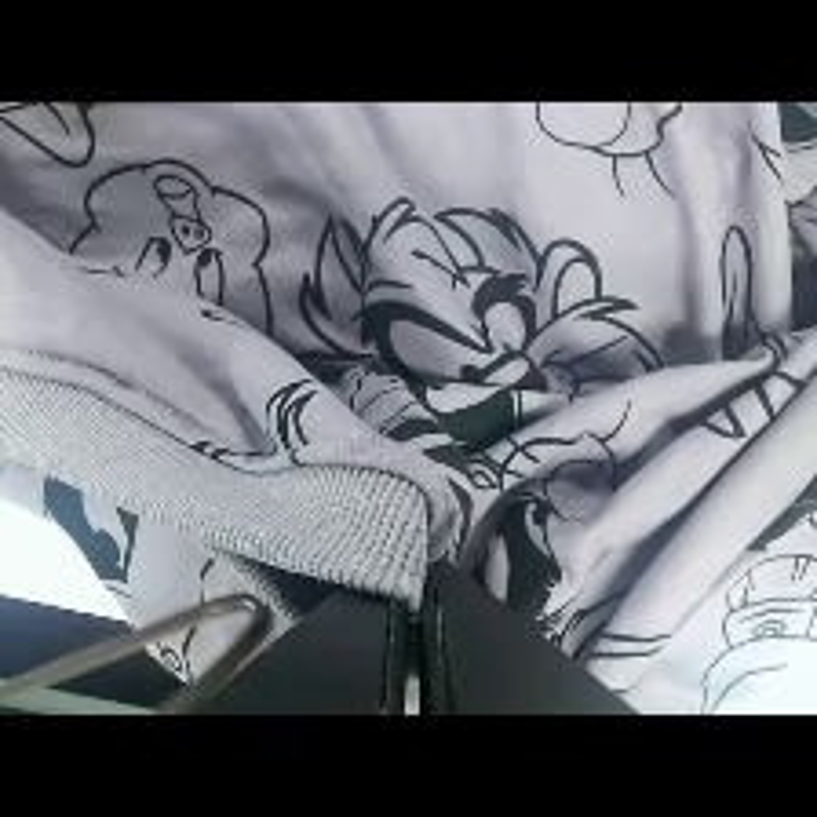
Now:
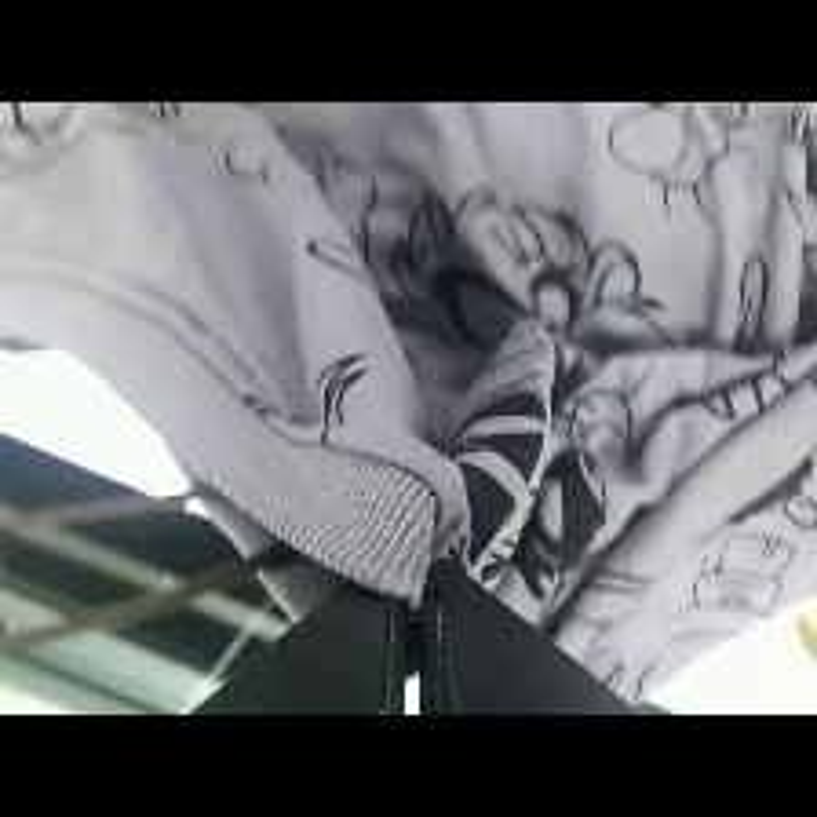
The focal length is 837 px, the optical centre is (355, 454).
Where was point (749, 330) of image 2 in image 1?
[737, 318]
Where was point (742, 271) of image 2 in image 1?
[719, 249]
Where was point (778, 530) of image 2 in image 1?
[807, 546]
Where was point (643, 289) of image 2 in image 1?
[606, 291]
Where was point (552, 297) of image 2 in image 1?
[502, 315]
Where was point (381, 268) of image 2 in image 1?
[289, 317]
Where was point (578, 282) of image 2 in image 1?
[529, 293]
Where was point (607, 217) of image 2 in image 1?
[550, 208]
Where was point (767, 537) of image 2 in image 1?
[796, 557]
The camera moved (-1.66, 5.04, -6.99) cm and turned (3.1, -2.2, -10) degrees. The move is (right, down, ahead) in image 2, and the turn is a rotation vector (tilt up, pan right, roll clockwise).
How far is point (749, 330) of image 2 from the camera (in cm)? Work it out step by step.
Match in image 1: (737, 318)
Lens distortion: small
Without the rotation = (737, 318) rotated by (-3.1, 2.2, 10) degrees = (789, 434)
Shift in y = 434 − 330 = 104 px
Pixels from centre = 434 − 454 = -20 px
Depth = (focal length × move down − pixels from centre × move ahead) / shift = (837 × 5.04 − (-20) × (-6.99)) / 104 = (4218.48 − 139.8) / 104 = 4078.68 / 104 = 39.2 cm
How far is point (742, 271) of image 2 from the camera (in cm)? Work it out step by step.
Match in image 1: (719, 249)
Lens distortion: small
Without the rotation = (719, 249) rotated by (-3.1, 2.2, 10) degrees = (781, 362)
Shift in y = 362 − 271 = 91 px
Pixels from centre = 362 − 454 = -92 px
Depth = (focal length × move down − pixels from centre × move ahead) / shift = (837 × 5.04 − (-92) × (-6.99)) / 91 = (4218.48 − 643.08) / 91 = 3575.4 / 91 = 39.3 cm
